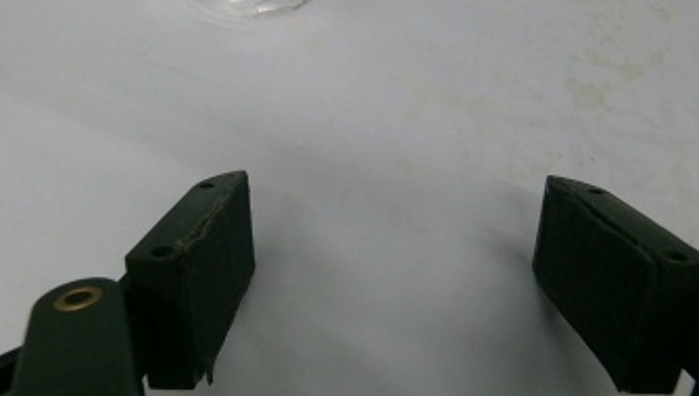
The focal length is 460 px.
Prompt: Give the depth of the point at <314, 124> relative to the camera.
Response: 125mm from the camera.

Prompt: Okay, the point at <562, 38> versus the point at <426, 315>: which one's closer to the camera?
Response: The nearer one is the point at <426, 315>.

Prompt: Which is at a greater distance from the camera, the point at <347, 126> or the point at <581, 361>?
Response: The point at <347, 126> is more distant.

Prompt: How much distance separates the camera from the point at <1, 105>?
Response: It's 127mm away.

